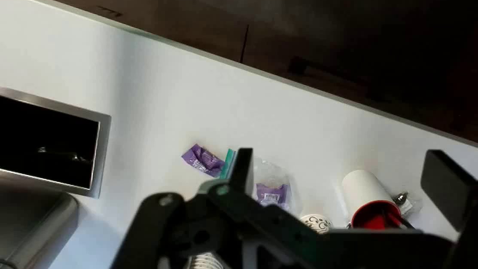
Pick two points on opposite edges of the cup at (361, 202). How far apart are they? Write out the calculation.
Actual size ≈ 8.1 cm
Endpoints: (346, 206), (389, 195)
Size in pixels = √((389 - 346)² + (206 - 195)²) = 44 px
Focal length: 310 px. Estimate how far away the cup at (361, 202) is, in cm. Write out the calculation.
Depth = focal length · actual size / size in pixels = 310 · 8.1 / 44 = 57.1 cm
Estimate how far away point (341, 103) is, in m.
0.575
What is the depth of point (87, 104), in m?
0.546
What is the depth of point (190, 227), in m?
0.111
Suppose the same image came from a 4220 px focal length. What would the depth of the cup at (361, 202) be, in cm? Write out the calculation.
Depth = focal length · actual size / size in pixels = 4220 · 8.1 / 44 = 776.9 cm
